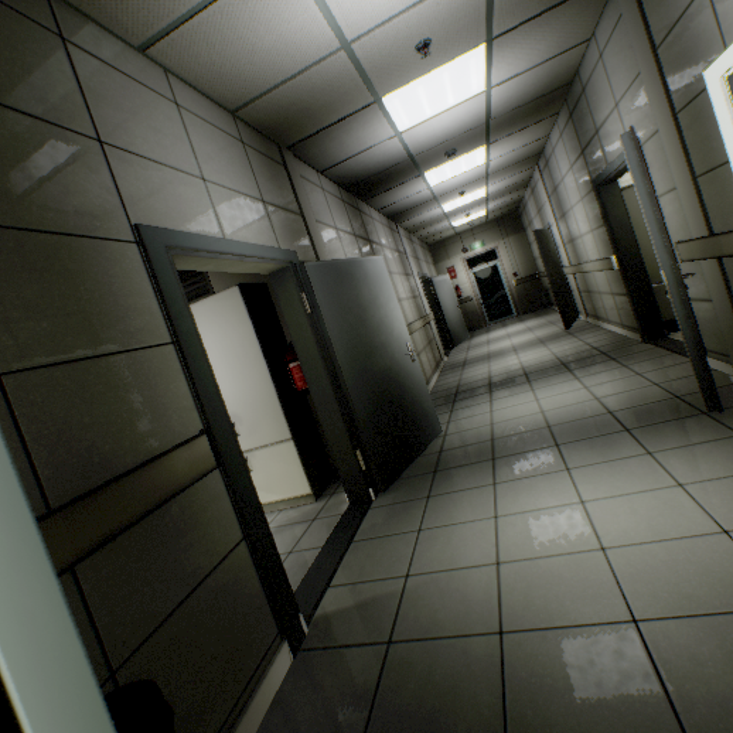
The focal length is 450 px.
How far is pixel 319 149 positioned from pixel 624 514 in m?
4.15

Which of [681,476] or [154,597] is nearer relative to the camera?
[154,597]

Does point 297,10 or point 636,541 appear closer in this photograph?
point 636,541

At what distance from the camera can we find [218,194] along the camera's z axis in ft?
9.41

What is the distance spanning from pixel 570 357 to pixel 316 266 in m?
4.49

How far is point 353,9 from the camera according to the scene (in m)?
2.78

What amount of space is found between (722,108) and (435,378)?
237 inches

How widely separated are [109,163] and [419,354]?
249 inches

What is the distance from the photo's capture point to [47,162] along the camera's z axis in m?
1.66

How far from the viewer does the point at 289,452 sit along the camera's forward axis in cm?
414

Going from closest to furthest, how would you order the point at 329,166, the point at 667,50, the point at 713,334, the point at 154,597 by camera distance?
the point at 154,597 < the point at 667,50 < the point at 713,334 < the point at 329,166

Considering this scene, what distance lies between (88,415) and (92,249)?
0.70 m

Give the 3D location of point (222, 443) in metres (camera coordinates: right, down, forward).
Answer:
(-0.70, 0.37, 2.14)

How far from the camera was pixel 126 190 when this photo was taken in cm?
204

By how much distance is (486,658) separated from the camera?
1.86m

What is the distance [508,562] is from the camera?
2.42 meters

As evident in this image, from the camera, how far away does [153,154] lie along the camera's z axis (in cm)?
232

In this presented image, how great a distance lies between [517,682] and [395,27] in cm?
380

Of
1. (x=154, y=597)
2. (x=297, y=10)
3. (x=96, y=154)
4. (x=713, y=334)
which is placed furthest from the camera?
(x=713, y=334)

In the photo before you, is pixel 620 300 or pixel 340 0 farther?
pixel 620 300

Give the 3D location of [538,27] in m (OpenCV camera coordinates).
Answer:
(1.44, -2.87, 3.86)

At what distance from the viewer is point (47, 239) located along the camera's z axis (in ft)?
5.14

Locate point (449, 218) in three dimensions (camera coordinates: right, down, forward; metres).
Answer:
(2.09, -3.83, 11.76)
